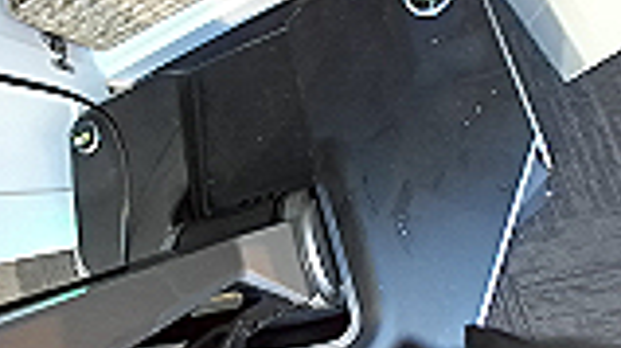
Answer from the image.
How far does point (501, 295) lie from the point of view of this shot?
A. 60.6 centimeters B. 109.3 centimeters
A
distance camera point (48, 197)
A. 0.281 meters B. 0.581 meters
B
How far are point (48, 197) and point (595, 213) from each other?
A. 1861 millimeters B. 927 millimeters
B
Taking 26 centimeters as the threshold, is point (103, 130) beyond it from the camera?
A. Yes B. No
A
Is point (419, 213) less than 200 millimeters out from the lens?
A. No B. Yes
A
